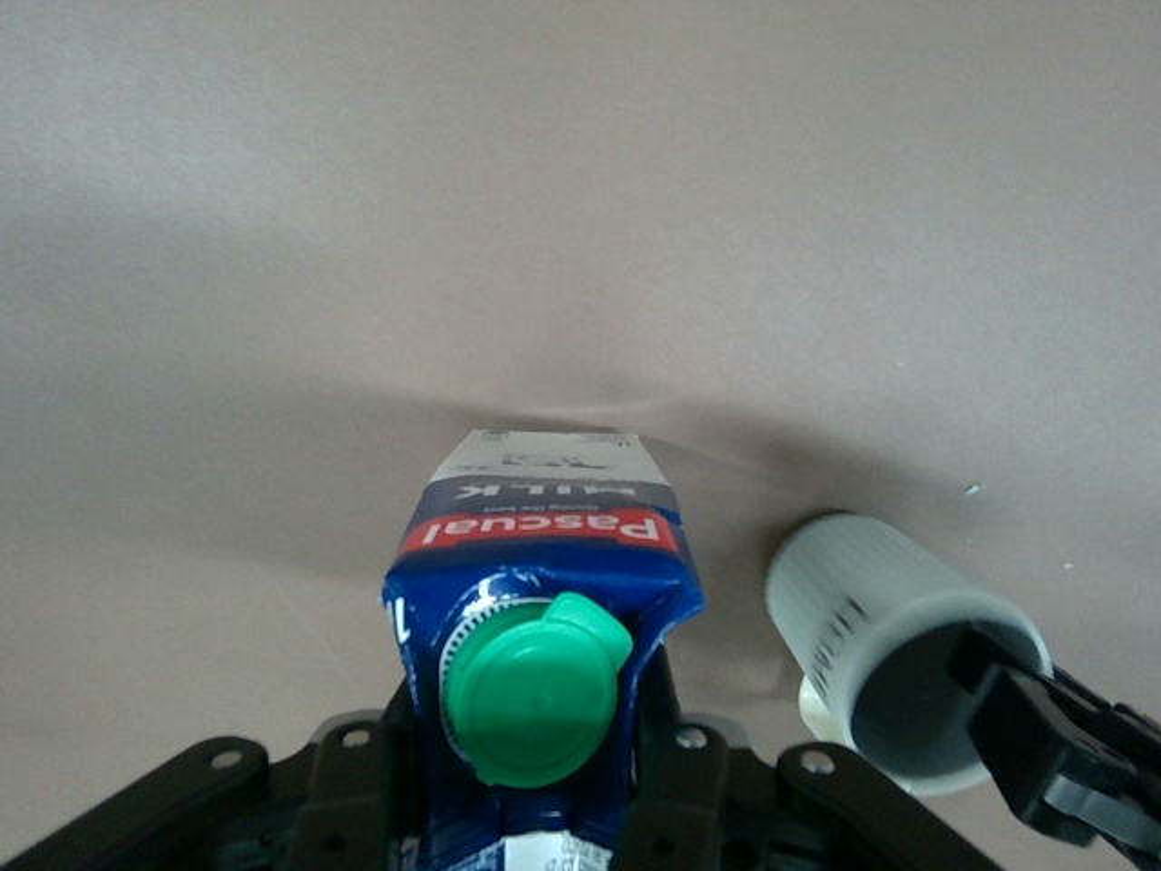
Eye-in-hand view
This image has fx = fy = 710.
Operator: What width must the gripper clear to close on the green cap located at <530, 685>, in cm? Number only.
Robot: 2.9
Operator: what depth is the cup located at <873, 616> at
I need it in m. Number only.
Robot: 0.244
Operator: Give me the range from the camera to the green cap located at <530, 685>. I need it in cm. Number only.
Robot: 11.8
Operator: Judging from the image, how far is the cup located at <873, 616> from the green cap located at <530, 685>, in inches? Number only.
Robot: 6.6
